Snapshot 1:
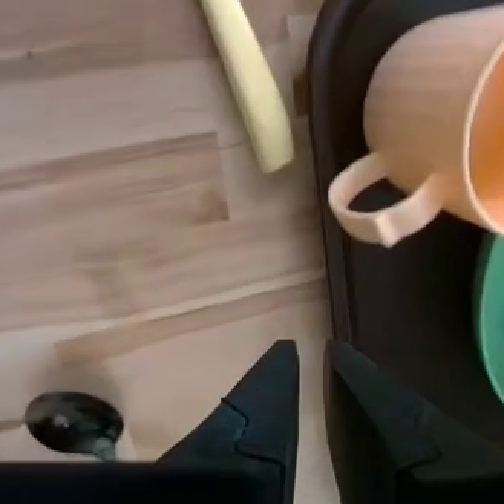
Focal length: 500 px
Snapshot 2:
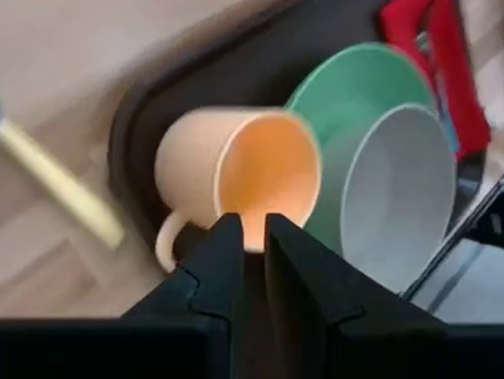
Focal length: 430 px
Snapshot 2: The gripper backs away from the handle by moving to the right.
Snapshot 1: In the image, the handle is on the right.
